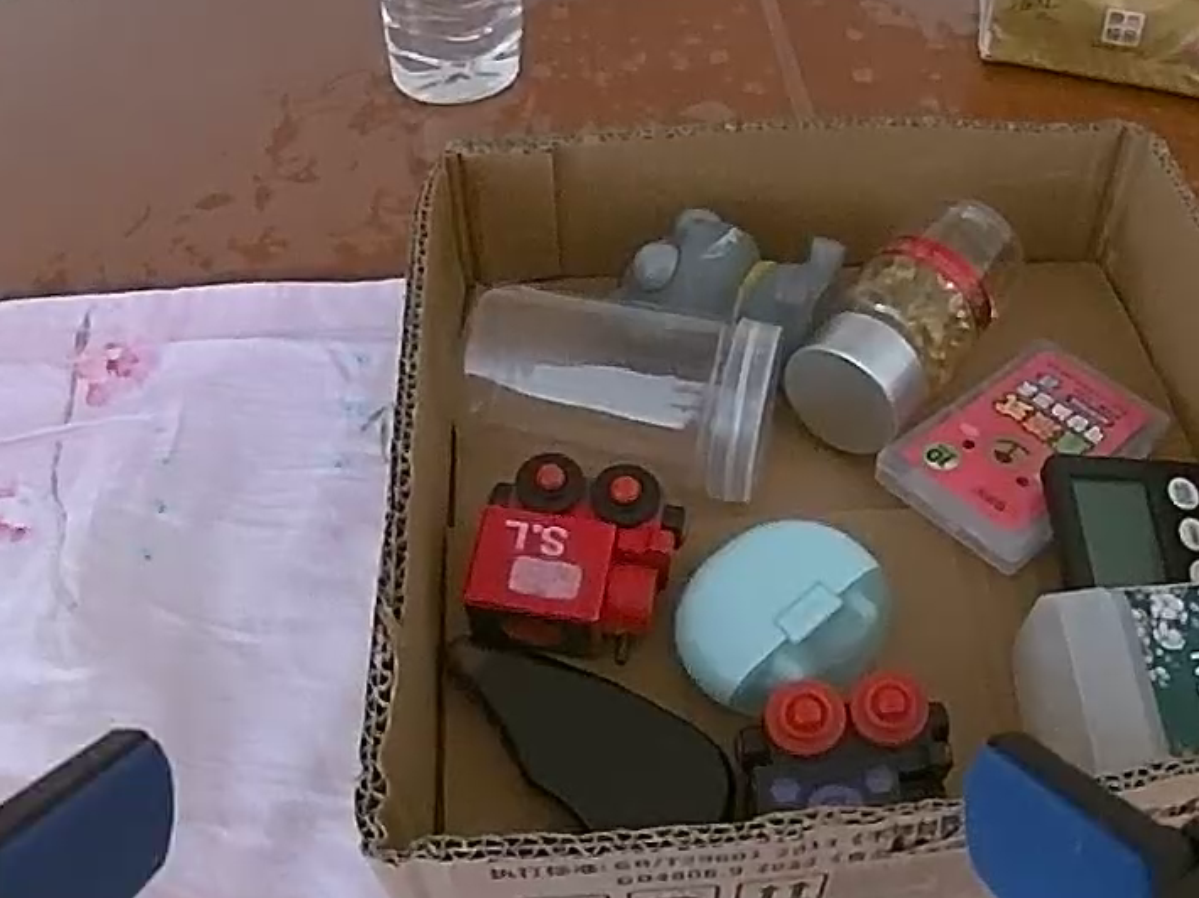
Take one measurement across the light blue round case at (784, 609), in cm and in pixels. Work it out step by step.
True span ≈ 5.8 cm
Edges: (676, 644), (883, 577)
Span in the image = √((883 - 676)² + (644 - 577)²) = 218 px
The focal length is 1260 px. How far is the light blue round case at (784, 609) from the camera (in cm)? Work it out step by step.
Distance = focal length × true span / span in the image = 1260 × 5.8 / 218 = 33.5 cm
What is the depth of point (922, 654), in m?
0.334
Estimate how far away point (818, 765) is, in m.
0.288
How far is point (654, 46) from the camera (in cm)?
57.1
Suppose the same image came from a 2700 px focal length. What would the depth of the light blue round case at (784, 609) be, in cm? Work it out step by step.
Distance = focal length × true span / span in the image = 2700 × 5.8 / 218 = 71.8 cm
